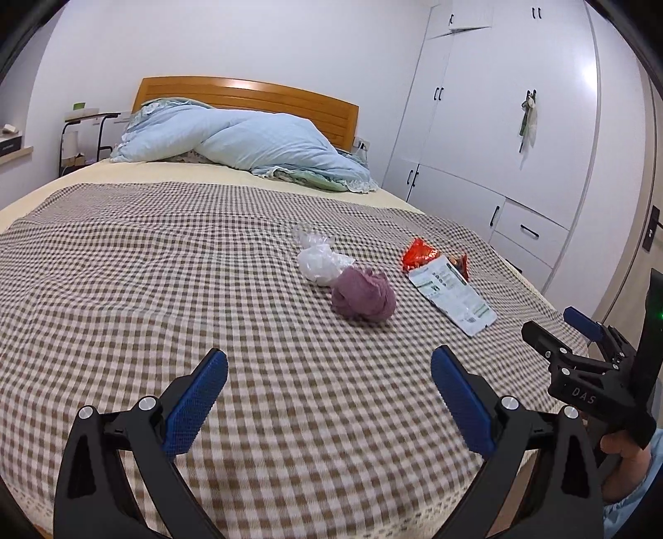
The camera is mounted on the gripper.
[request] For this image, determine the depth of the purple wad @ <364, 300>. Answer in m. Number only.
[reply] 0.284
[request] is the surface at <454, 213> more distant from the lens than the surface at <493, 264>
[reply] Yes.
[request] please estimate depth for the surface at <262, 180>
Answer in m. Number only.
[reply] 0.947
